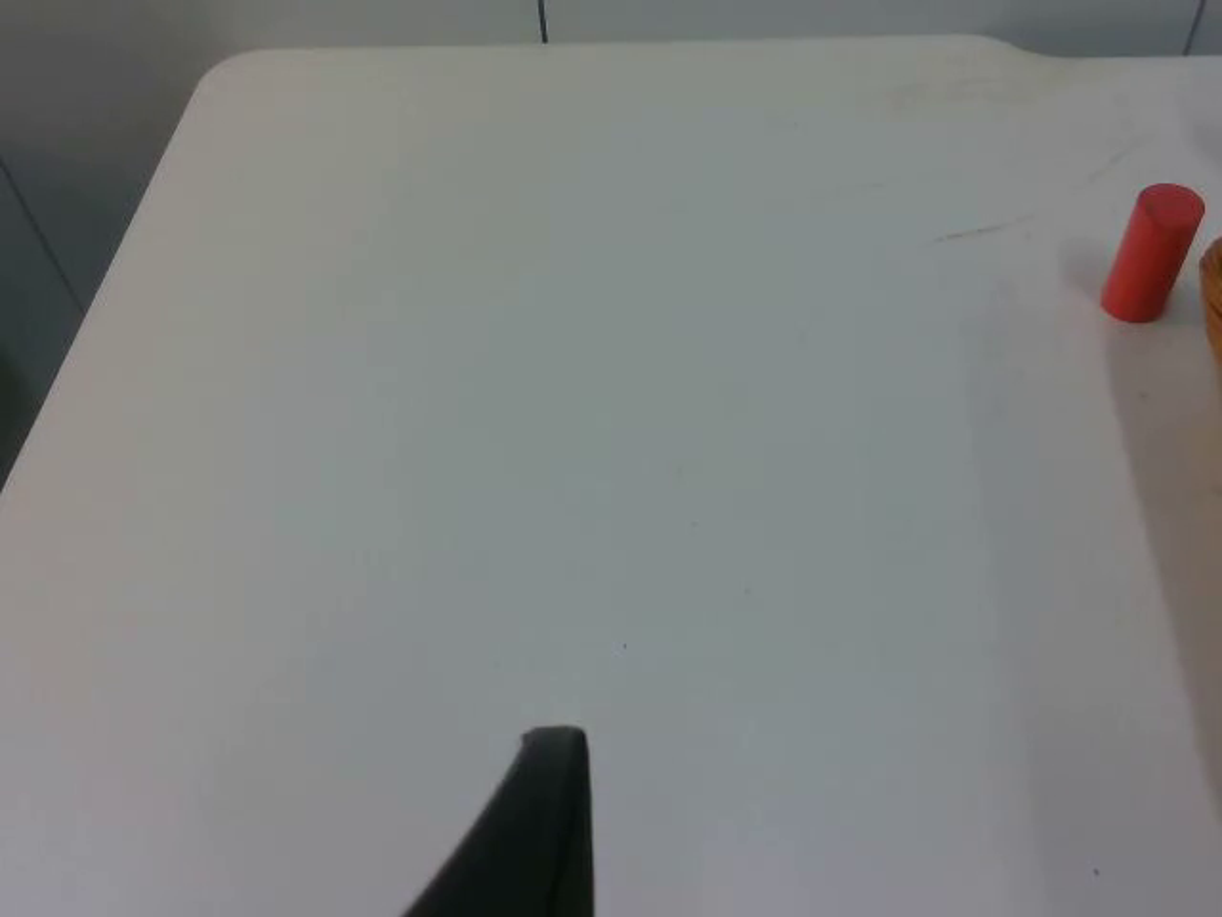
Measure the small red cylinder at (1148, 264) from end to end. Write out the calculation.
Physical span ≈ 6.5 cm
Edges: (1128, 320), (1177, 186)
Span in pixels = √((1177 − 1128)² + (320 − 186)²) = 143 px
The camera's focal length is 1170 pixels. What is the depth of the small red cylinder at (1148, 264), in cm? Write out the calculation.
Depth = focal length × physical span ÷ span in pixels = 1170 × 6.5 ÷ 143 = 53.2 cm
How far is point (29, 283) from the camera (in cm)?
104.4
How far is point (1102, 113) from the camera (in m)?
0.694
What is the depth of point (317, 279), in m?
0.630
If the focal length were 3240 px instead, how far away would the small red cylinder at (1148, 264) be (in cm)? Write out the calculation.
Depth = focal length × physical span ÷ span in pixels = 3240 × 6.5 ÷ 143 = 147.3 cm
